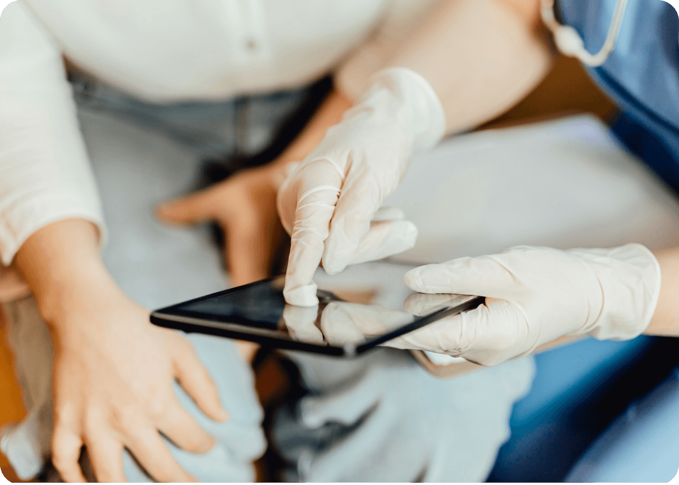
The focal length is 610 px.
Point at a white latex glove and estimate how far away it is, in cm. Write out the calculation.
Pixel: (537, 299)
Edge pixels: (386, 344), (658, 282)
Span in pixels = √((658 − 386)² + (344 − 282)²) = 279 px
Physical span ≈ 19.4 cm
Depth = focal length × physical span ÷ span in pixels = 610 × 19.4 ÷ 279 = 42.4 cm
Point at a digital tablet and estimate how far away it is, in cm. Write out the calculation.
Pixel: (324, 320)
Edge pixels: (151, 320), (482, 302)
Span in pixels = √((482 − 151)² + (320 − 302)²) = 331 px
Physical span ≈ 20.5 cm
Depth = focal length × physical span ÷ span in pixels = 610 × 20.5 ÷ 331 = 37.8 cm
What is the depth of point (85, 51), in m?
0.54
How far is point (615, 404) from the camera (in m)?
0.53
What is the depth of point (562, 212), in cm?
51.9
